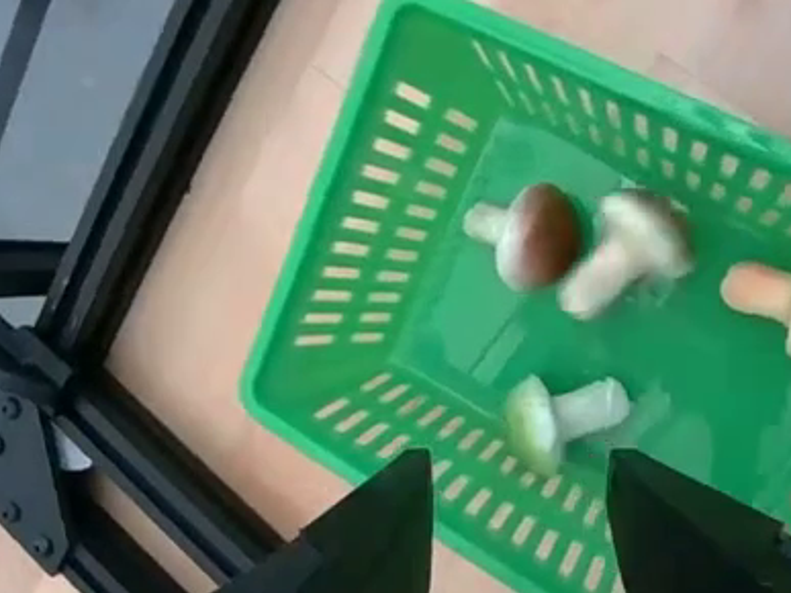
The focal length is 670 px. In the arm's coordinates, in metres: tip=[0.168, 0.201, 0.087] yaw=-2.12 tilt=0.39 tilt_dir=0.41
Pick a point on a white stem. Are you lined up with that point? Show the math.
White stem: at (591, 409)
Going straight down, the gripper lands at: (593, 408)
Error right in the image ≈ 0.000 m
Error up in the image ≈ -0.001 m
Image right, in the arm's axes = (cos(yaw), sin(yaw)) = (cos(-2.12), sin(-2.12)) = (-0.522, -0.853)
Image up, in the arm's axes = (-sin(yaw), cos(yaw)) = (0.853, -0.522)
Move = error right × image right + error up × image up = 0.000 × (-0.522, -0.853) + (-0.001) × (0.853, -0.522) = (-0.001, 0.001) m
Target = tip + move = (0.168, 0.201) + (-0.001, 0.001) = (0.167, 0.202) m
Length of the move = √((-0.001)² + 0.001²) = 0.001 m
Lined up (within 0.02 m)? 0.001 < 0.02, so yes
